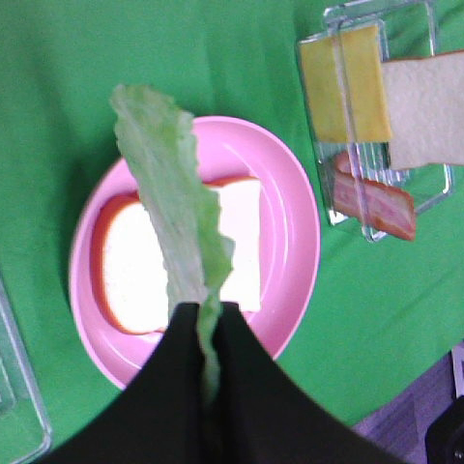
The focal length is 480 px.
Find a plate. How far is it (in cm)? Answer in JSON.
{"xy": [236, 147], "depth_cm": 35.7}
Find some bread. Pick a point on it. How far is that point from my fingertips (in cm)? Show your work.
Where the fingertips would meet: pixel (203, 336), depth ≈ 12.1 cm
Bread: pixel (450, 101), depth ≈ 42.4 cm
Ahead = object depth - fingertip depth = 42.4 - 12.1 = 30.3 cm
Right of the fingertips ≈ 21.8 cm
Down from the fingertips ≈ -12.9 cm
Total distance = √(ahead² + right² + down²) = √(30.3² + 21.8² + (-12.9)²) = 39.5 cm
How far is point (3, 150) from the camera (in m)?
0.282
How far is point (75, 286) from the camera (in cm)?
28.2
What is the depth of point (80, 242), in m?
0.279
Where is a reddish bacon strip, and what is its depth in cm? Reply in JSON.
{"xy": [391, 213], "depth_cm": 37.6}
